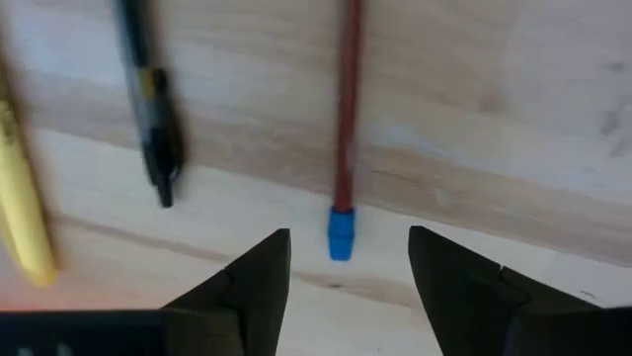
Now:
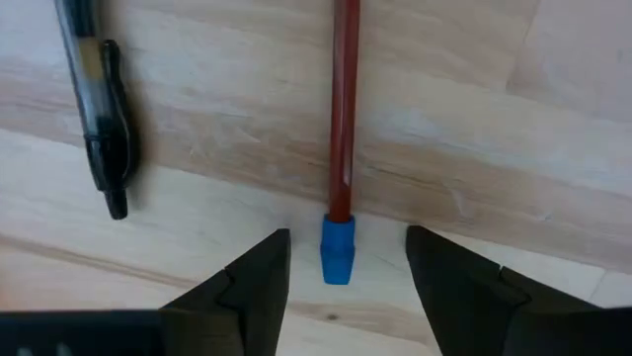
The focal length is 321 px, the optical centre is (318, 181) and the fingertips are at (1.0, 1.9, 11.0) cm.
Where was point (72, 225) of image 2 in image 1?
[129, 211]
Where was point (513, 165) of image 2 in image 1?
[482, 168]
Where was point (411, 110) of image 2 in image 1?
[400, 124]
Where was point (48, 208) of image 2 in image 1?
[110, 197]
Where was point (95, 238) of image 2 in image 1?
[146, 222]
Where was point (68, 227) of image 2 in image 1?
[125, 212]
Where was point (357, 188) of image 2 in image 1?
[357, 184]
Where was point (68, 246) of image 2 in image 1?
[125, 227]
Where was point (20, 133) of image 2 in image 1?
[90, 139]
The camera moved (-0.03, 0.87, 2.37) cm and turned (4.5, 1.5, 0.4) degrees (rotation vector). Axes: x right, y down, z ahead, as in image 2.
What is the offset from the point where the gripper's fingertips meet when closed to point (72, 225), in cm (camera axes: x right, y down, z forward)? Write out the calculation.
In image 1: (129, 211)
Lens distortion: small
With the camera's turn undone = (129, 211) rotated by (-4.5, -1.5, -0.4) degrees = (116, 239)
Disparity in x = 116 - 72 = 44 px
Pixels from centre = 116 - 318 = -202 px
Depth = (focal length × move right - pixels from centre × move ahead) / disparity = (321 × (-0.03) - (-202) × 2.37) / 44 = (-9.63 - (-478.74)) / 44 = 469.11 / 44 = 10.7 cm
Right of the camera = (x - centre x) × depth / focal length = (72 - 318) × 10.7 / 321 = -8.2 cm
Down from the camera = (y - centre y) × depth / focal length = (225 - 181) × 10.7 / 321 = 1.5 cm
From the fingertips = (right, down, depth) - fingertips = (-8.2, 1.5, 10.7) - (1.0, 1.9, 11.0) = (-9.2, -0.4, -0.3) cm
Would closing now pinch that exact spot? no
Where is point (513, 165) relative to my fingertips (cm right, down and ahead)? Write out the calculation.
In image 1: (482, 168)
Lens distortion: small
With the camera's turn undone = (482, 168) rotated by (-4.5, -1.5, -0.4) degrees = (471, 192)
Disparity in x = 471 - 513 = -42 px
Pixels from centre = 471 - 318 = 153 px
Depth = (focal length × move right - pixels from centre × move ahead) / disparity = (321 × (-0.03) - 153 × 2.37) / (-42) = (-9.63 - 362.61) / (-42) = -372.24 / (-42) = 8.9 cm
Right of the camera = (x - centre x) × depth / focal length = (513 - 318) × 8.9 / 321 = 5.4 cm
Down from the camera = (y - centre y) × depth / focal length = (165 - 181) × 8.9 / 321 = -0.4 cm
From the fingertips = (right, down, depth) - fingertips = (5.4, -0.4, 8.9) - (1.0, 1.9, 11.0) = (4.4, -2.3, -2.1) cm
Would closing now pinch that exact spot? no
